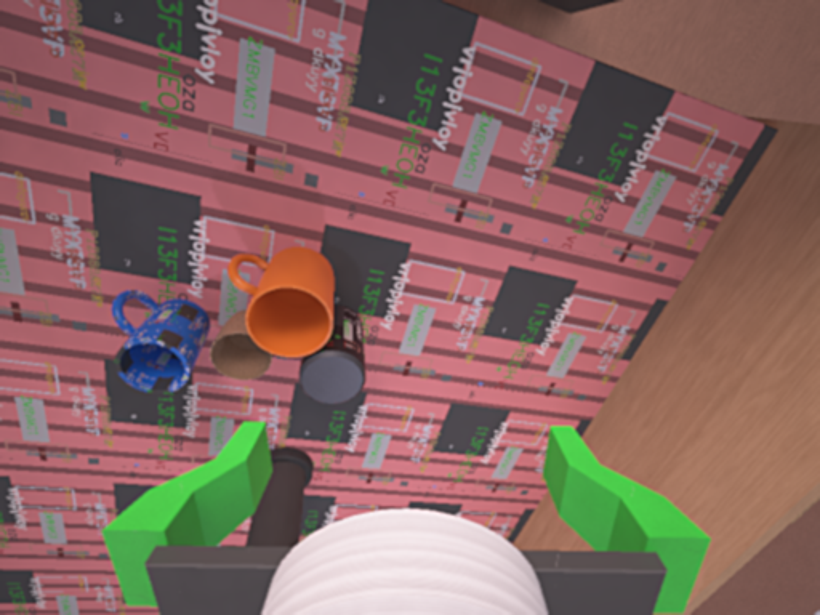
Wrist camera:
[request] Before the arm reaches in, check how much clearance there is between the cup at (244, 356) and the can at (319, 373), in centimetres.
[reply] 3.4 centimeters
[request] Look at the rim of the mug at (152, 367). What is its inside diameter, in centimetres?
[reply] 6.2 centimeters
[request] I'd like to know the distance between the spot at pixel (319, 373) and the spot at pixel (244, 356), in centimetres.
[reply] 14.1 centimeters
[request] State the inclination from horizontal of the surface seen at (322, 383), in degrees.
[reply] 0°
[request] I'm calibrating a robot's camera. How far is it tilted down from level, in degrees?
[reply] 59°
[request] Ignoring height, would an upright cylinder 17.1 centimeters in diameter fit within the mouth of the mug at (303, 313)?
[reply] no
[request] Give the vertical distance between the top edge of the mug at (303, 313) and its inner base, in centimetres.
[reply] 10.3 centimeters
